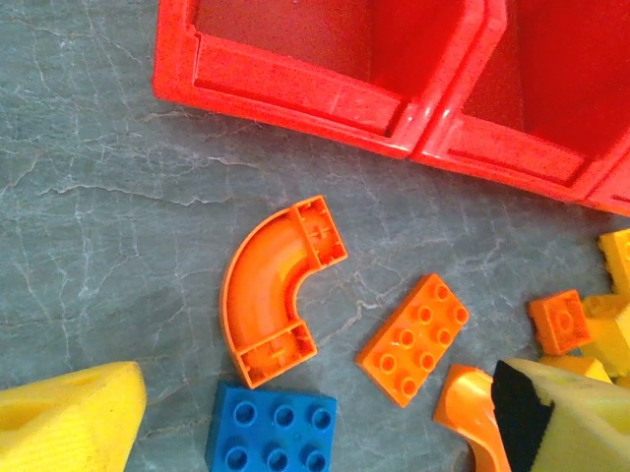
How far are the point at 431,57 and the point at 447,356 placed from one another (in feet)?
0.497

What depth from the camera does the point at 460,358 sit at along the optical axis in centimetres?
21.3

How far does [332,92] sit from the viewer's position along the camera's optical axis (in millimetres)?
166

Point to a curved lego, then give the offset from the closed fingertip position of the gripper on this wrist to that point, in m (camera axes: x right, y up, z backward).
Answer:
[266, 290], offset (-0.020, 0.011, -0.075)

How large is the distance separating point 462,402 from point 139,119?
0.687 ft

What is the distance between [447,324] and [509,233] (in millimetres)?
84

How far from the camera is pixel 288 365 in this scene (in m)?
0.160

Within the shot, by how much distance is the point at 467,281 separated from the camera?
0.738 ft

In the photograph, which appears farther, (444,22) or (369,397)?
(369,397)

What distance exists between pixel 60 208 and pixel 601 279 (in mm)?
329

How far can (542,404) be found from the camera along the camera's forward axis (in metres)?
0.073

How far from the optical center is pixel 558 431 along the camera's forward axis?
68 mm

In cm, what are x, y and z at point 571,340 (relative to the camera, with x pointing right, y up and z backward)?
(15.6, -6.2, -23.0)

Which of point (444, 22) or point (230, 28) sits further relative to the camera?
point (230, 28)

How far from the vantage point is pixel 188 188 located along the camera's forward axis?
0.177m

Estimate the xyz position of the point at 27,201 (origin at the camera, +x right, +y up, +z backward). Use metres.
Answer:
(-0.113, 0.014, -0.152)

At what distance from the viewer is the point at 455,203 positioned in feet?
0.764

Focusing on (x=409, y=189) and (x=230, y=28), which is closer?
(x=230, y=28)
